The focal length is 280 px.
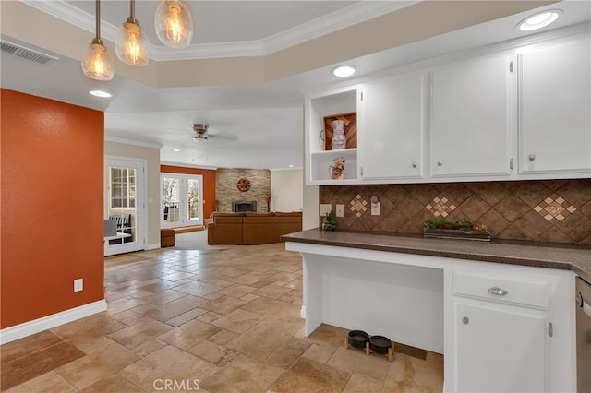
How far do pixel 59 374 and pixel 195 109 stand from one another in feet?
8.51

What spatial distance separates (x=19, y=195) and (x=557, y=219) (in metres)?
4.32

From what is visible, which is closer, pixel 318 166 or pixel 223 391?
pixel 223 391

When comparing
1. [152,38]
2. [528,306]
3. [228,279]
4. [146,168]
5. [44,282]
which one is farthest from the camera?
[146,168]

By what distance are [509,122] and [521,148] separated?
7.3 inches

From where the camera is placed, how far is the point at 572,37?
161cm

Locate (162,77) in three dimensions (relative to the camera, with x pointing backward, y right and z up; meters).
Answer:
(-2.47, -1.19, 1.05)

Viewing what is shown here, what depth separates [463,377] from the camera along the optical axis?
1.63 meters

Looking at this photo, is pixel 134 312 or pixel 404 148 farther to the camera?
pixel 134 312

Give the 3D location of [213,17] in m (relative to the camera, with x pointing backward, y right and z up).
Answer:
(-1.98, -0.58, 1.28)

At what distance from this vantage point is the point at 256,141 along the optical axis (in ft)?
21.4

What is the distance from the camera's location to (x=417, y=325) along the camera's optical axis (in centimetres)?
228

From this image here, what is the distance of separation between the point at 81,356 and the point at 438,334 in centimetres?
285

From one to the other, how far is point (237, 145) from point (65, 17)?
4.98 m

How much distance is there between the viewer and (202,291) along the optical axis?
147 inches

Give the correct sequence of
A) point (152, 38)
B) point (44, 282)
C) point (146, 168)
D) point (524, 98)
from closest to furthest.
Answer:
1. point (524, 98)
2. point (152, 38)
3. point (44, 282)
4. point (146, 168)

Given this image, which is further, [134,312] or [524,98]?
[134,312]

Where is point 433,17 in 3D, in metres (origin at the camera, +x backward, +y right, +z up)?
(-1.71, 0.85, 1.10)

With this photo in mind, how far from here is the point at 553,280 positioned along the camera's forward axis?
4.59ft

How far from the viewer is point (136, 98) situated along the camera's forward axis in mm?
2730

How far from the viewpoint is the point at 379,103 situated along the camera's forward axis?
2.22 meters

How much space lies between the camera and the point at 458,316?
1.64 meters

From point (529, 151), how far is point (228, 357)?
2556mm
